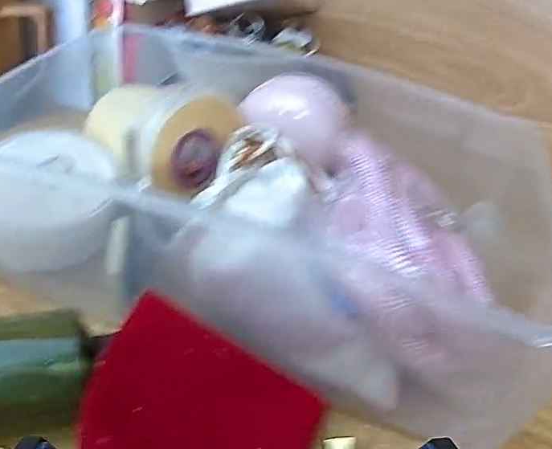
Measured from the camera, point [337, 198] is 18.6 centimetres away.
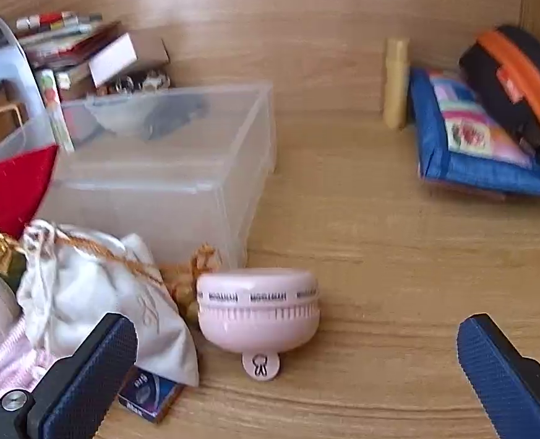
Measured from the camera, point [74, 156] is 40.9 centimetres away.
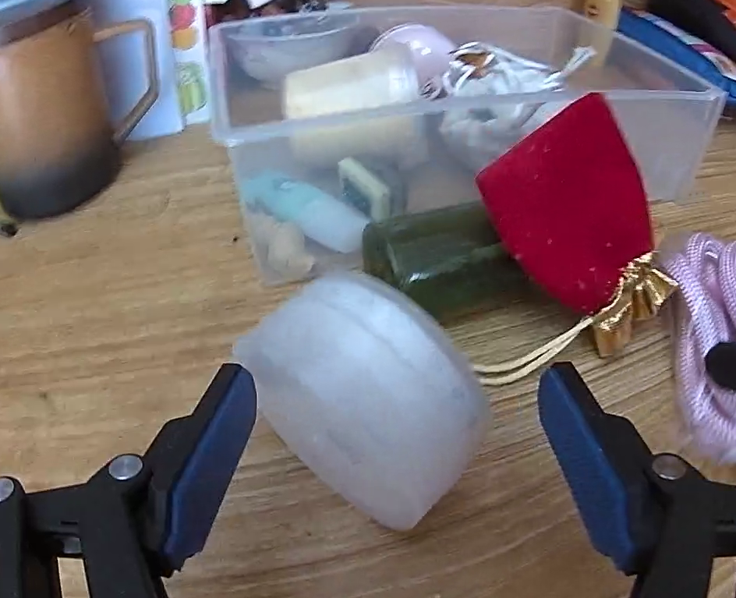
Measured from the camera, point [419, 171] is 17.6 centimetres away.
